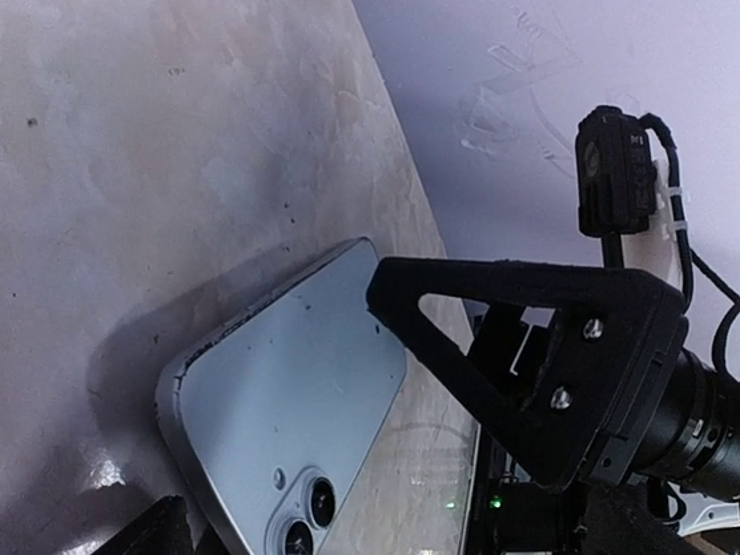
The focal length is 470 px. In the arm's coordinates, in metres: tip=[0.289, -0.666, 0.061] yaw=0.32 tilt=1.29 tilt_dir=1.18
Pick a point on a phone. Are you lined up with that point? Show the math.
Phone: at (272, 409)
Where the gripper would land if lowered straight down: (273, 515)
Gap right in the image ≈ 0.002 m
Gap up in the image ≈ 0.028 m
Image right, in the arm's axes = (cos(yaw), sin(yaw)) = (cos(0.32), sin(0.32)) = (0.949, 0.315)
Image up, in the arm's axes = (-sin(yaw), cos(yaw)) = (-0.315, 0.949)
Move = gap right × image right + gap up × image up = 0.002 × (0.949, 0.315) + 0.028 × (-0.315, 0.949) = (-0.007, 0.027) m
Target = tip + move = (0.289, -0.666) + (-0.007, 0.027) = (0.282, -0.639) m
Distance to move = √((-0.007)² + 0.027²) = 0.028 m
Lined up (within 0.02 m)? 0.028 ≥ 0.02, so no
